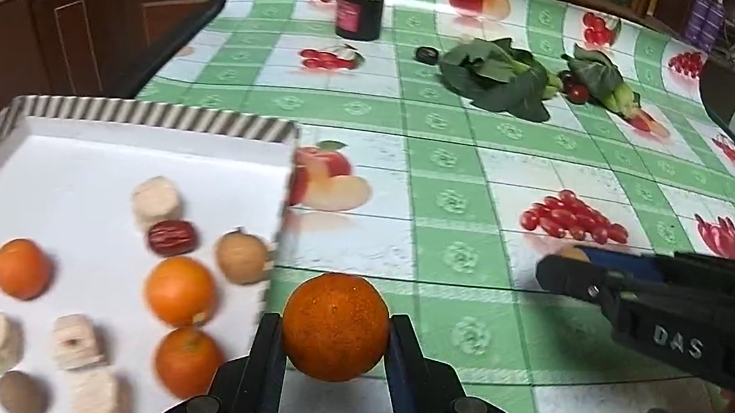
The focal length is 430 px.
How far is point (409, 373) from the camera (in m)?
0.091
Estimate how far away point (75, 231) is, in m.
0.220
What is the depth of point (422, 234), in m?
0.254
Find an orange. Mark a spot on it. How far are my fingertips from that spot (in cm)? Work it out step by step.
Where the fingertips would meet: pixel (333, 338), depth ≈ 13.1 cm
Orange: pixel (336, 319), depth ≈ 10.8 cm
Ahead = object depth - fingertip depth = 10.8 - 13.1 = -2.3 cm
Right of the fingertips ≈ 0.1 cm
Down from the fingertips ≈ -1.1 cm
Distance = √(ahead² + right² + down²) = √((-2.3)² + 0.1² + (-1.1)²) = 2.6 cm
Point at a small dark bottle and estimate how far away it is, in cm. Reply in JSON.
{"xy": [359, 9], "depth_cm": 44.2}
